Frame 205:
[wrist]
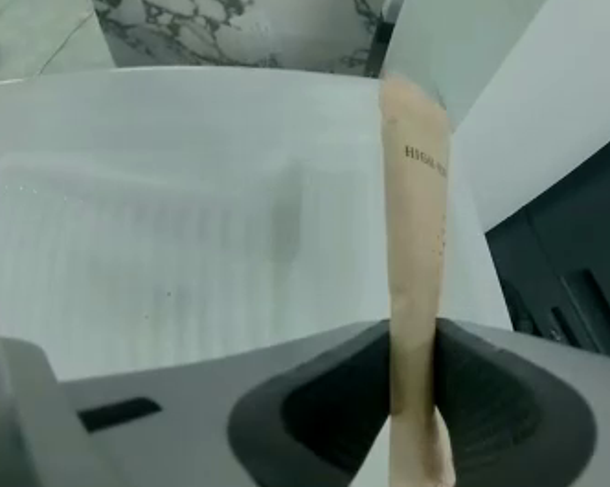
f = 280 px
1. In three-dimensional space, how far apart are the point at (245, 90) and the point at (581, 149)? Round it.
Roughly 37 centimetres
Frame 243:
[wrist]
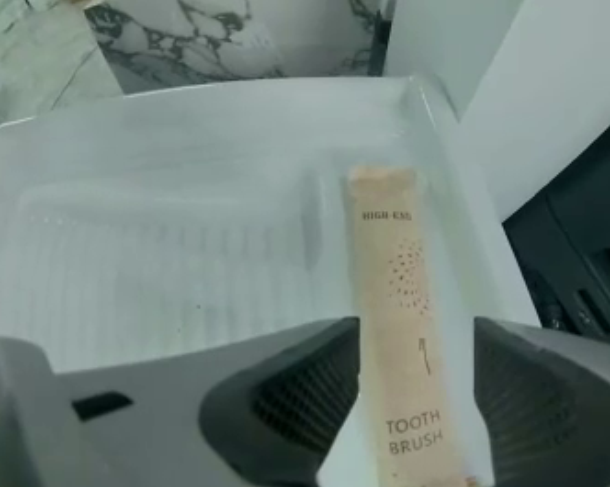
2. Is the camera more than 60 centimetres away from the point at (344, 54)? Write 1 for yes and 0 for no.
0
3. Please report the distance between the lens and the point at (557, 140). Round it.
Roughly 21 centimetres
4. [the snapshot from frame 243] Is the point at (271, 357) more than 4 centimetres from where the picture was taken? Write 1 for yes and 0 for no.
1
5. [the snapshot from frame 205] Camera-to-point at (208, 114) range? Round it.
Roughly 20 centimetres
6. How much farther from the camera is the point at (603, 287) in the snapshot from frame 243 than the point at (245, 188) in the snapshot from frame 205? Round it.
10 centimetres
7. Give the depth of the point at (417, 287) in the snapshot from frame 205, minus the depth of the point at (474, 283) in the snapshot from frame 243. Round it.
-5 centimetres
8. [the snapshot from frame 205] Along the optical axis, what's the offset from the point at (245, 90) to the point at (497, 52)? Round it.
Roughly -9 centimetres
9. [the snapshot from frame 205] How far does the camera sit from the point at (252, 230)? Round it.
Roughly 18 centimetres
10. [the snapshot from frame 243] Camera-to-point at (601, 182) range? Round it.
Roughly 23 centimetres
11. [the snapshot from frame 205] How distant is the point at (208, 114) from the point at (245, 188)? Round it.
Roughly 7 centimetres
